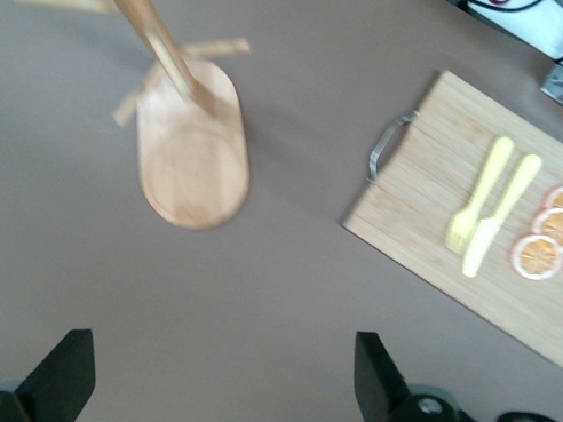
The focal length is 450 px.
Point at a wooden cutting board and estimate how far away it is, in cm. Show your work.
Pixel: (404, 212)
Edges: (454, 298), (555, 139)
Span in the image = √((555 − 454)² + (298 − 139)²) = 188 px
Actual span ≈ 23.8 cm
Depth = focal length × actual span ÷ span in the image = 450 × 23.8 ÷ 188 = 57.0 cm
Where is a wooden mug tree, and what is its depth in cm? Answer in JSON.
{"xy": [193, 158], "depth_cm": 57.3}
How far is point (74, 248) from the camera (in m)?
0.58
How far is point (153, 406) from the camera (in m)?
0.57
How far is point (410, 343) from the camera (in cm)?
56.9
